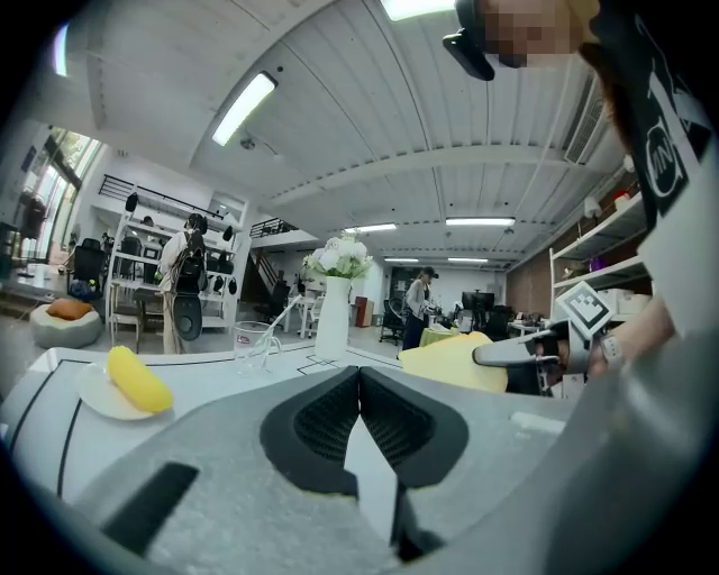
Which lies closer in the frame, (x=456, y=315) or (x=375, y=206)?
(x=375, y=206)

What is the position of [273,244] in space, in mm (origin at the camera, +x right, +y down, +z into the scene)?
(-2913, -1340, 5288)

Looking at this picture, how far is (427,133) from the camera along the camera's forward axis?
1.502 m

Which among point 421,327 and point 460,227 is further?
point 460,227

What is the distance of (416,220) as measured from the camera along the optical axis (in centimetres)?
371.4

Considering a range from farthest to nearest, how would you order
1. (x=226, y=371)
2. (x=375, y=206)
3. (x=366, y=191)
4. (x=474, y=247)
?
(x=474, y=247)
(x=375, y=206)
(x=366, y=191)
(x=226, y=371)

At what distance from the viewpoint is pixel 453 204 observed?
283.5 centimetres

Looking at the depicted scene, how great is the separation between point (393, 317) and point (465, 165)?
3168 millimetres

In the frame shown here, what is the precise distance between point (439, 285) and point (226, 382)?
5983 mm

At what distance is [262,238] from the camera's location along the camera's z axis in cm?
543.7

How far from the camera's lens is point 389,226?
334.2 centimetres

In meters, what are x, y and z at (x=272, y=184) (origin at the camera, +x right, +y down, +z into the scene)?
(-1.731, -1.968, 2.863)

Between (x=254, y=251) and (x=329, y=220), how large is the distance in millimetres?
3471

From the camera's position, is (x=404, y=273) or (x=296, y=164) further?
(x=404, y=273)

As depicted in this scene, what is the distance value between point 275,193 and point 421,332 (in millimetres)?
3866

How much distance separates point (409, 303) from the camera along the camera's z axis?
7.729 ft

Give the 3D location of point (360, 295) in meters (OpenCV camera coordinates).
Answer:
(0.004, 0.382, 5.328)

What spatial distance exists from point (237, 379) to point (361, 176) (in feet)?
8.968

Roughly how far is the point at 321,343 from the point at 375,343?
344.1cm

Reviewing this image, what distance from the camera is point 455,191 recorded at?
8.066 feet

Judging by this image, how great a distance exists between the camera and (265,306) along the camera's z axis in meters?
3.589

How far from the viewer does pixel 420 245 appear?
517.7 centimetres

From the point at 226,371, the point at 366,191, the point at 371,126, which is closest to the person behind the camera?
the point at 226,371
